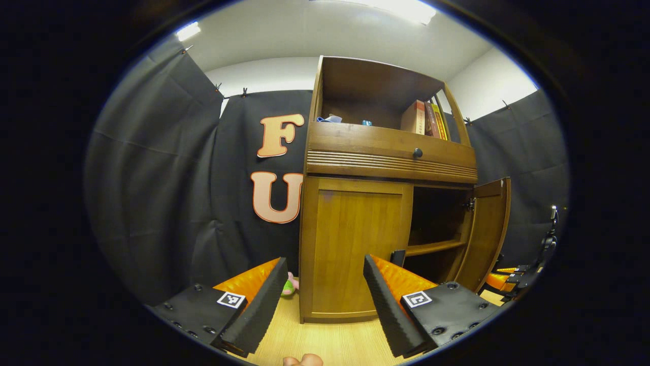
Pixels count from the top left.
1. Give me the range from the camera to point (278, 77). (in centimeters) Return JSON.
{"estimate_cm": 105.9}
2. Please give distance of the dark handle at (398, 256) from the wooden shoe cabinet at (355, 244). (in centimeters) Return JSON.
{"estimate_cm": 12.0}
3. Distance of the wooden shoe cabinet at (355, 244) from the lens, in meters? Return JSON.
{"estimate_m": 0.367}
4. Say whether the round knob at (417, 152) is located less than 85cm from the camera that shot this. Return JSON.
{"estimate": true}
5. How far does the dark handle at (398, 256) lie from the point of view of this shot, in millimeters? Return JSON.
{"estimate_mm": 341}
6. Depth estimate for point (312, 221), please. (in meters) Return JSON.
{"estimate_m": 0.366}
